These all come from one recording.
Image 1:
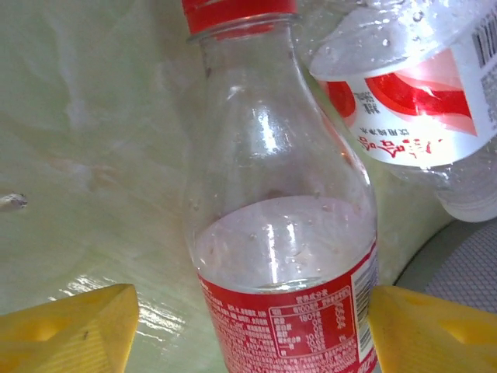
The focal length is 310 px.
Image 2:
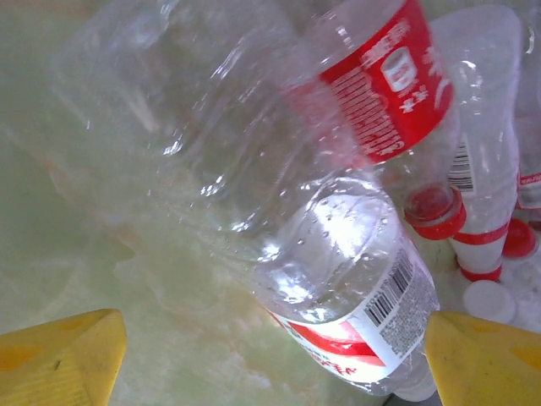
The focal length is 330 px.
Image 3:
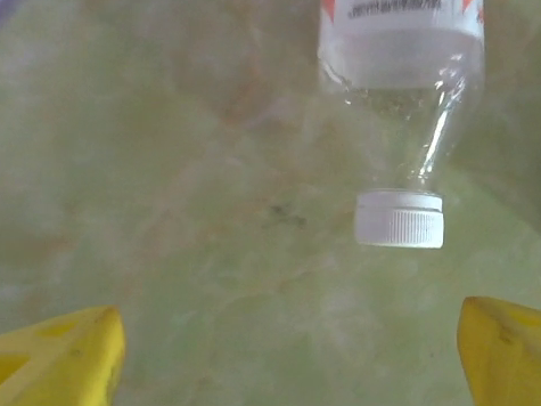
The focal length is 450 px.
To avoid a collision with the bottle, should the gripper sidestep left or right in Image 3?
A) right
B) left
B) left

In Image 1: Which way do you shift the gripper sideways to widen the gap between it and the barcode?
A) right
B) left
B) left

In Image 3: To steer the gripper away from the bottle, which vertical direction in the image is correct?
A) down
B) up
A) down

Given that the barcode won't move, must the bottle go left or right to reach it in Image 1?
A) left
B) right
B) right

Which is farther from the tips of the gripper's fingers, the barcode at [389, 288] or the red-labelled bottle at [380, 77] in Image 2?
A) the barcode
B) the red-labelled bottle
B) the red-labelled bottle

